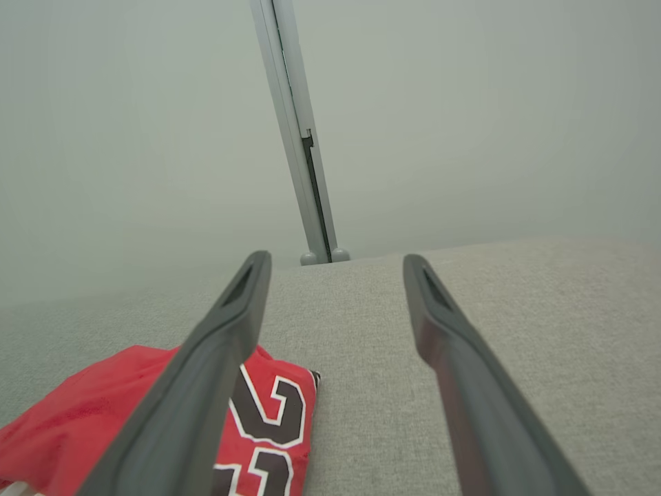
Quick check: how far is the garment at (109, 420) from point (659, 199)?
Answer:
89.0 centimeters
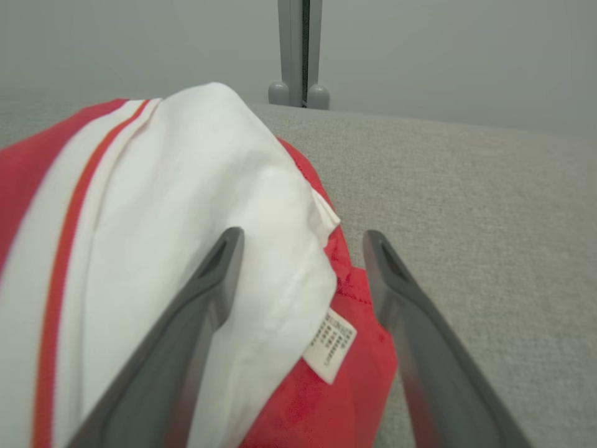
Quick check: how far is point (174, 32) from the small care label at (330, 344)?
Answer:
55.9 centimeters
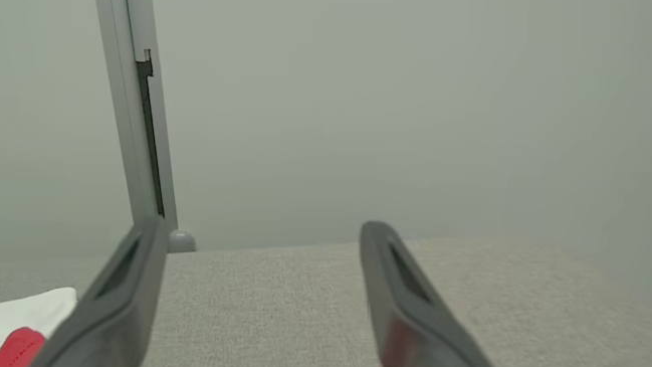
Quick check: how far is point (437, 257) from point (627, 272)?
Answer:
54.6 centimeters
